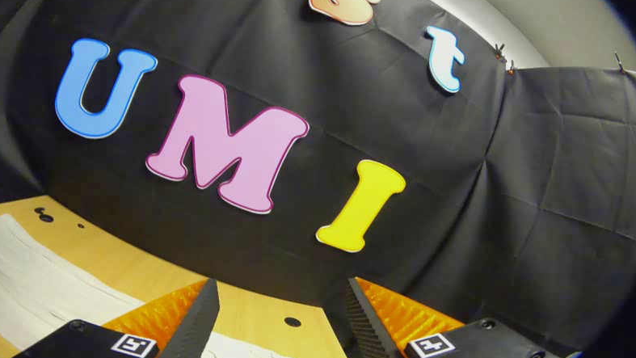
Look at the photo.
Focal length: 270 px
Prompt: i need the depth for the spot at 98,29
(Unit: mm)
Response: 409

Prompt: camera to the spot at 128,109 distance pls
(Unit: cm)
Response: 53.5

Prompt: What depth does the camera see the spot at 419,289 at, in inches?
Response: 33.4

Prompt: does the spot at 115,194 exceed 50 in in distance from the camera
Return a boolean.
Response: false

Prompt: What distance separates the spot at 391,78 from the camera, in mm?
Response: 666

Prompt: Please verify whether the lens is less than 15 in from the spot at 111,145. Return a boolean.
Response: false

